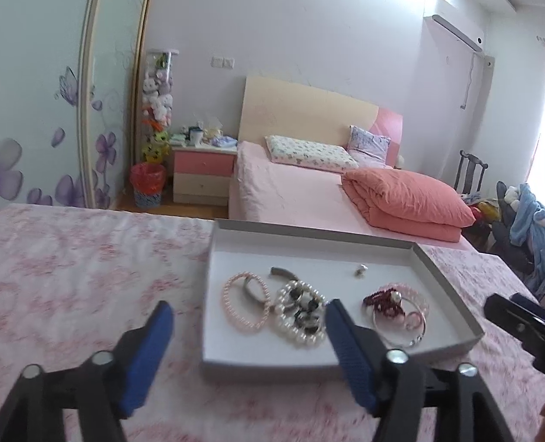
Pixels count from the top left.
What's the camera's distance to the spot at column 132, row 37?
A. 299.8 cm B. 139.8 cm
B
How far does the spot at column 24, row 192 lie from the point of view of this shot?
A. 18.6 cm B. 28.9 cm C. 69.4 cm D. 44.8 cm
C
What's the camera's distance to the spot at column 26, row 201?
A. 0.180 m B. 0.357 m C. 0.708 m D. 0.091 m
C
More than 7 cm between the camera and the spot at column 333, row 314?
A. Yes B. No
A
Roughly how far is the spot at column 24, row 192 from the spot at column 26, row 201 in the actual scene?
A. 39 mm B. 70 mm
A
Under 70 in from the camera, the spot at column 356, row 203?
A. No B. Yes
B
